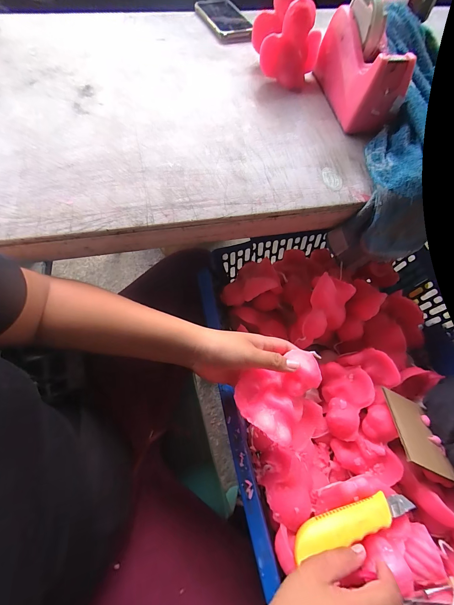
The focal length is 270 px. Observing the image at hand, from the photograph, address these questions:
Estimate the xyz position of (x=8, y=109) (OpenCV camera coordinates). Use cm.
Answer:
(-32.4, -28.9, 38.5)

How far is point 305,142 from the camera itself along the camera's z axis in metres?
0.385

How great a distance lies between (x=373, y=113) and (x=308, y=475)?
1.686 ft

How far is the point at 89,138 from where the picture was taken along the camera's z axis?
35.8 centimetres

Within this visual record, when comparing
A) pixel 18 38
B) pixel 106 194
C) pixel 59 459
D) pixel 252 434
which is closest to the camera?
pixel 59 459

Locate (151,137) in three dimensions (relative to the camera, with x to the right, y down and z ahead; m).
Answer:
(-0.107, -0.237, 0.366)

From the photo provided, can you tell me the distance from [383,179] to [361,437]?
362mm

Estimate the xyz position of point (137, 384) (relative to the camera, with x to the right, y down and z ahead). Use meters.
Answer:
(-0.134, 0.121, 0.417)

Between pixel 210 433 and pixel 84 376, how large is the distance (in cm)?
64.2

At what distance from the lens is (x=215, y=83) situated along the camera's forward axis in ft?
1.457

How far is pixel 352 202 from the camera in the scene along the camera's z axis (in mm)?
346

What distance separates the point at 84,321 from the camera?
1.003 feet

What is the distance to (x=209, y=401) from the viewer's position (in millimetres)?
929

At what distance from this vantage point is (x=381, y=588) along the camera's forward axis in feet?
0.800

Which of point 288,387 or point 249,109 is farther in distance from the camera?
point 249,109

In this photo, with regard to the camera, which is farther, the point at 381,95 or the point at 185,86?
the point at 185,86

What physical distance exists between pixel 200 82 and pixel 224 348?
0.458 metres

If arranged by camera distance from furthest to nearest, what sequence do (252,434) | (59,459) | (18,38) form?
(18,38) > (252,434) > (59,459)

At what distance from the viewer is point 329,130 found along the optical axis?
40.0 centimetres

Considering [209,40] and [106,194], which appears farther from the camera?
[209,40]

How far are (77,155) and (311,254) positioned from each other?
42.9 cm

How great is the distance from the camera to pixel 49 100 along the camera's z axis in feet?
1.276

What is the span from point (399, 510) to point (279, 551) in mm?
151
